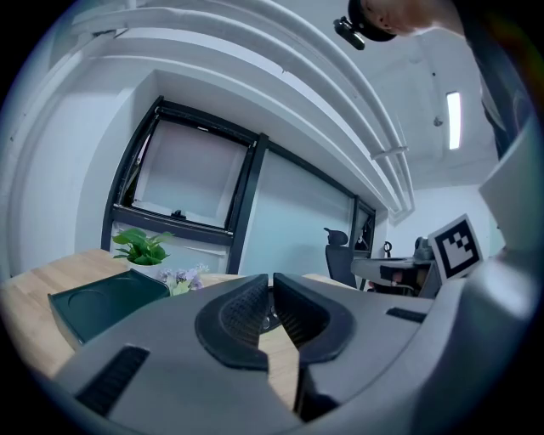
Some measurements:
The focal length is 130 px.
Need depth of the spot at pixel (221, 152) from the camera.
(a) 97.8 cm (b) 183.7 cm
a
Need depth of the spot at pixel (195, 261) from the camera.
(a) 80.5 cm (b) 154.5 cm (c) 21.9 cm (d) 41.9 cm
a
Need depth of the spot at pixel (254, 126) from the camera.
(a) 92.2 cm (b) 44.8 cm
a
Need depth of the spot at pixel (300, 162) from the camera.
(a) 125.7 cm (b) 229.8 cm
a
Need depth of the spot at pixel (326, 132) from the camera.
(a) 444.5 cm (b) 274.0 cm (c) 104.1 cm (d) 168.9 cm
c
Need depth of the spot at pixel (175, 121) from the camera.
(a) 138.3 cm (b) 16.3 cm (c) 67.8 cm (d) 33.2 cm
c
